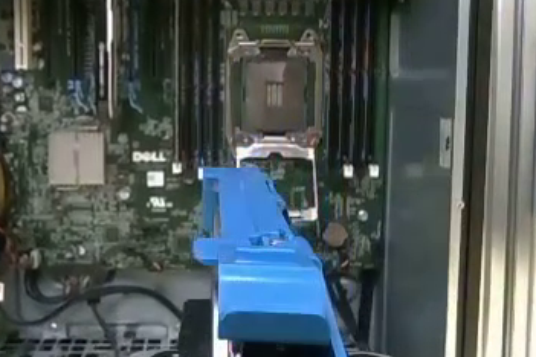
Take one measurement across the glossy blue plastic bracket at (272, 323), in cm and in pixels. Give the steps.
Real size ≈ 2.0 cm
Edge pixels: (217, 332), (334, 315)
Size in pixels = √((334 − 217)² + (332 − 315)²) = 118 px
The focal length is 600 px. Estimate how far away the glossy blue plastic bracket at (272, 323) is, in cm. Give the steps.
Depth = focal length × real size ÷ size in pixels = 600 × 2.0 ÷ 118 = 10.2 cm
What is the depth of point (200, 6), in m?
0.469
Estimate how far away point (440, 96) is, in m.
0.380
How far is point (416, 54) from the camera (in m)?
0.430
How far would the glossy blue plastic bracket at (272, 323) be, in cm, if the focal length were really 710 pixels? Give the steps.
Depth = focal length × real size ÷ size in pixels = 710 × 2.0 ÷ 118 = 12.0 cm
